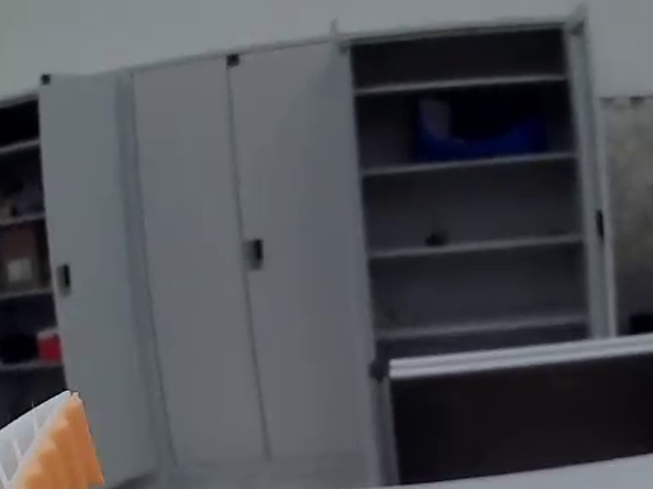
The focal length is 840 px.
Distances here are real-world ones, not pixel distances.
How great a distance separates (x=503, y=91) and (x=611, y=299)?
1137 mm

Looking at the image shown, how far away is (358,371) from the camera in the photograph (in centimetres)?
351.8

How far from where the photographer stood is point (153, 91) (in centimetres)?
360.8

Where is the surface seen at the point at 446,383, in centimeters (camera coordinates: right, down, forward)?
(24.1, 28.3, 167.1)

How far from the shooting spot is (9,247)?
387.8cm

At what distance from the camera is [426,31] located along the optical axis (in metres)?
3.466

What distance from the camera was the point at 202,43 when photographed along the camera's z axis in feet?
12.204

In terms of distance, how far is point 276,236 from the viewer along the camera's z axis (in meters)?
3.574

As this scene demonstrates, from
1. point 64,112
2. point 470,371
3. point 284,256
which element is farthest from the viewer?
point 284,256

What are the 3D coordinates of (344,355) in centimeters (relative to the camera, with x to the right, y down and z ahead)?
(7.6, 47.2, 356.1)

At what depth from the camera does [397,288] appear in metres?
3.853

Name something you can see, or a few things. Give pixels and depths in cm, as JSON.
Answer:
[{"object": "shelf cabinet", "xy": [470, 208], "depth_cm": 376.8}]

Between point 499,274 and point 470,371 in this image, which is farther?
point 499,274

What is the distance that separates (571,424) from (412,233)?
2219mm

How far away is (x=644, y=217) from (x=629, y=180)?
0.195 m

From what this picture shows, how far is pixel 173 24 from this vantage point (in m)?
3.718

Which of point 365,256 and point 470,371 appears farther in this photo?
point 365,256

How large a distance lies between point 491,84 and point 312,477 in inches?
74.56
